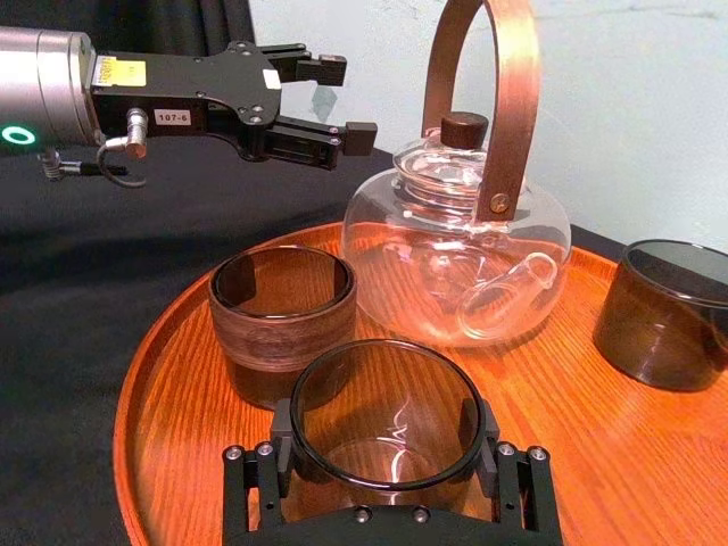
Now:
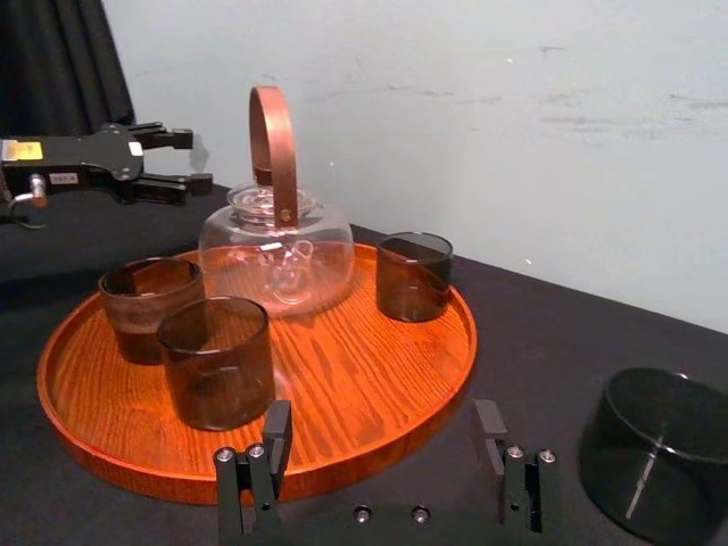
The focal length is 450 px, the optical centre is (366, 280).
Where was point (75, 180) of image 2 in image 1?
[187, 120]
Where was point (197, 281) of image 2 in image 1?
[349, 299]
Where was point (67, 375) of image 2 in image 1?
[157, 411]
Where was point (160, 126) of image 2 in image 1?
[304, 50]
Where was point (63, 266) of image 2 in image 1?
[168, 227]
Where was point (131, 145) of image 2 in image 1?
[265, 73]
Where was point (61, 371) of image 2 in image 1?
[151, 400]
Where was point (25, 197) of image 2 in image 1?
[119, 142]
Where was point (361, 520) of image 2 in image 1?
on the gripper
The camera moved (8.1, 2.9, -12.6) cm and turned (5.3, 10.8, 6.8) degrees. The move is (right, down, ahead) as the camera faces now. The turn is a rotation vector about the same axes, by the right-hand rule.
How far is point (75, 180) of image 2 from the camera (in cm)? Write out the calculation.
In image 1: (187, 120)
Lens distortion: small
Corrected for the turn = (187, 120) rotated by (-5.3, -10.8, -6.8) degrees = (69, 181)
Disparity in x = 69 − 75 = -6 px, too small to triangulate
Depth by eye ≈ 35.6 cm
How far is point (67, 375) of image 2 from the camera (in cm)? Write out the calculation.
In image 1: (157, 411)
Lens distortion: small
Corrected for the turn = (157, 411) rotated by (-5.3, -10.8, -6.8) degrees = (55, 509)
Disparity in y = 509 − 375 = 134 px
Pixels from centre = 509 − 280 = 229 px
Depth = (focal length × move down − pixels from centre × move ahead) ÷ disparity = (450 × 2.9 − 229 × (-12.6)) ÷ 134 = (1305 − (-2885.4)) ÷ 134 = 4190.4 ÷ 134 = 31.3 cm
